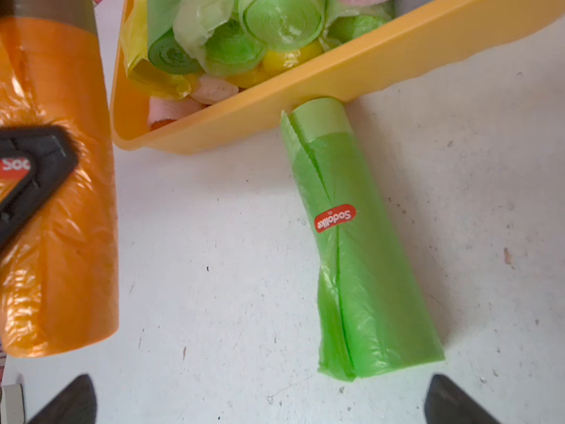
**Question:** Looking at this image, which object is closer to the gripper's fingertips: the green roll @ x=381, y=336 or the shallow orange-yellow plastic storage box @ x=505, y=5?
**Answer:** the green roll

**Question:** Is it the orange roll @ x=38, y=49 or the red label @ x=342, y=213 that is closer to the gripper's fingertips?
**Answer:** the red label

